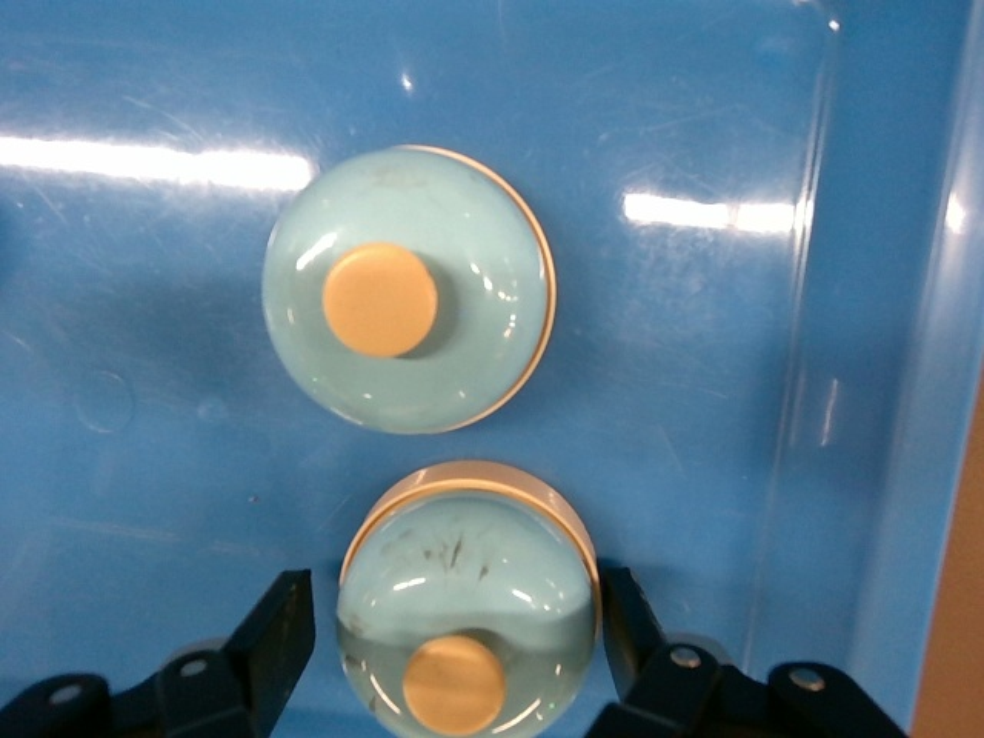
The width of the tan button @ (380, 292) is 20 millimetres.
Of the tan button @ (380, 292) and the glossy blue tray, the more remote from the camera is the glossy blue tray.
